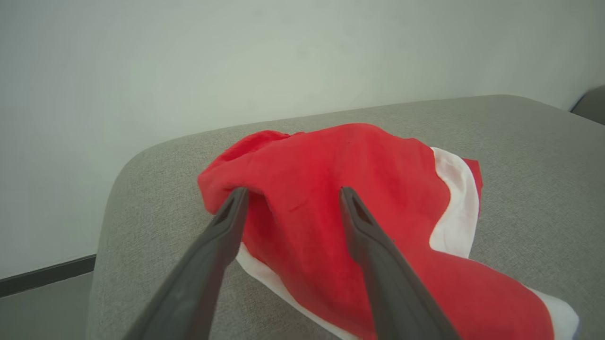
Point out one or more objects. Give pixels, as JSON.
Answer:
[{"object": "red garment", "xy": [387, 161]}, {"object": "seat", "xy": [520, 141]}]

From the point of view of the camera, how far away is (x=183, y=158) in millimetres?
248

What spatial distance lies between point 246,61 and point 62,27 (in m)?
0.24

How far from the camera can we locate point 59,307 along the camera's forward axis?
0.44 metres

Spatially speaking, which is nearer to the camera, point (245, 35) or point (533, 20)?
point (245, 35)

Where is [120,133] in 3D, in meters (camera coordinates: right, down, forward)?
(-0.301, -0.089, 0.375)

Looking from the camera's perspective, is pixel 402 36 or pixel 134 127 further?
pixel 402 36

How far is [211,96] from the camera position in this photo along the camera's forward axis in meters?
0.39

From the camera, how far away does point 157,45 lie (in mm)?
318

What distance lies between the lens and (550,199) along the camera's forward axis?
8.72 inches

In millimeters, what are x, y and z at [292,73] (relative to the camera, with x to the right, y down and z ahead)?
(-19, -205, 417)

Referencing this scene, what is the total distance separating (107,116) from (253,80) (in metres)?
0.24

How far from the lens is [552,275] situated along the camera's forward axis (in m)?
0.16

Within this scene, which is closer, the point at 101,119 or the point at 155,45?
the point at 155,45

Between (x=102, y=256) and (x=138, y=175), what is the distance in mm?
86

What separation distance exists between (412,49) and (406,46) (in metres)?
0.02

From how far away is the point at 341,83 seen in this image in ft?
1.50

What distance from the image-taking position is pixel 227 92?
39.8 centimetres
